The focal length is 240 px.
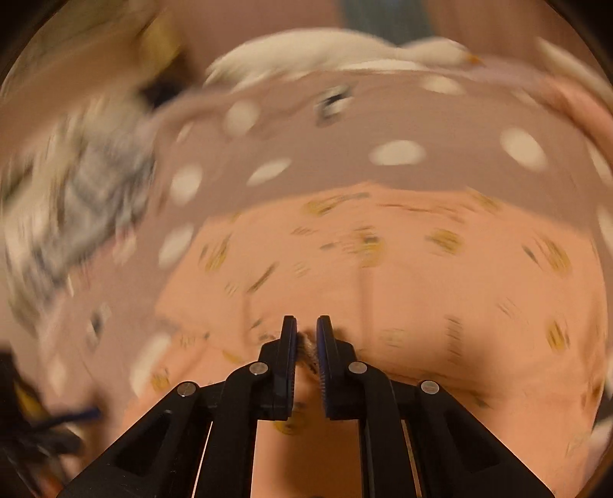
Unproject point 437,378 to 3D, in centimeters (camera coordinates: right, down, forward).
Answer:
(7.5, 6.6, 10.9)

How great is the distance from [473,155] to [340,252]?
0.762 ft

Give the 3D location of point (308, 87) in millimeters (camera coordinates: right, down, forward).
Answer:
(4, -353, 382)

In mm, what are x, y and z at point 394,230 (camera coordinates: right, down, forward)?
(76, -28, 193)

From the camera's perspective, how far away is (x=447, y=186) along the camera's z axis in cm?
21.5

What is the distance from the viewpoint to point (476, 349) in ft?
0.353

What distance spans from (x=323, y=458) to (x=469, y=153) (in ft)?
1.159

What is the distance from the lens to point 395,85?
0.998 ft

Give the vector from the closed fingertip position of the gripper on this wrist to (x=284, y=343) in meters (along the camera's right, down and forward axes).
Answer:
(-0.011, -0.001, -0.029)

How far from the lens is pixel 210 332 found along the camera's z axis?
0.615ft

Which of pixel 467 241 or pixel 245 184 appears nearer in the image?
pixel 467 241

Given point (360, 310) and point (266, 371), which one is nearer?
point (266, 371)

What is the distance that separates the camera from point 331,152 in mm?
332

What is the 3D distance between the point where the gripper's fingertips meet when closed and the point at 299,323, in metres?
0.035

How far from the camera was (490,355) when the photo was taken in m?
0.101

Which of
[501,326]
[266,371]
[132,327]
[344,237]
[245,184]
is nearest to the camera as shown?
[266,371]

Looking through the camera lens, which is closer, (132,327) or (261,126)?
(132,327)

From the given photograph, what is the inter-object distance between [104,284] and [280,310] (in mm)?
414

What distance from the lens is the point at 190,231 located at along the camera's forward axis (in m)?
0.333

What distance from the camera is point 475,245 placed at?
0.151 m

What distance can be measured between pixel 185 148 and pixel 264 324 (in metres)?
0.477

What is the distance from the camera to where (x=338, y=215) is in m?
0.228

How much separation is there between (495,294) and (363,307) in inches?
3.81

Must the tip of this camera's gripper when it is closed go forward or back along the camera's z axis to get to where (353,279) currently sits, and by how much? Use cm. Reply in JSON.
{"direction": "forward", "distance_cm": 4.4}

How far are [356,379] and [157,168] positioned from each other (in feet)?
2.263

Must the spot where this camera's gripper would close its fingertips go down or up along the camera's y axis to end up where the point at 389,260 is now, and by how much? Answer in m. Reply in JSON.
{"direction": "up", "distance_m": 0.038}

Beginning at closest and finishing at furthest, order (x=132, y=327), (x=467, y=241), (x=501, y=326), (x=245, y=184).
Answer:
(x=501, y=326) < (x=467, y=241) < (x=132, y=327) < (x=245, y=184)
